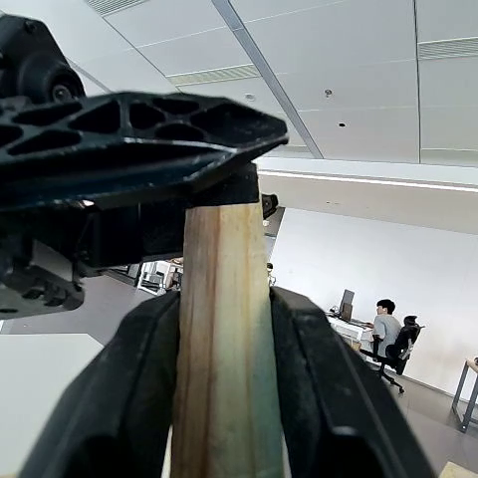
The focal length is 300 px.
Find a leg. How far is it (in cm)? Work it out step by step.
Location: (219, 249)
Edges: (180, 338), (272, 338)
Span in pixels = 272 - 180 = 92 px
True span ≈ 2.5 cm
Depth = focal length · true span / span in pixels = 300 · 2.5 / 92 = 8.2 cm
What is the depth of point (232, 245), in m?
0.086
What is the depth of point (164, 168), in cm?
8.1
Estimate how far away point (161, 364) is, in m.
0.073
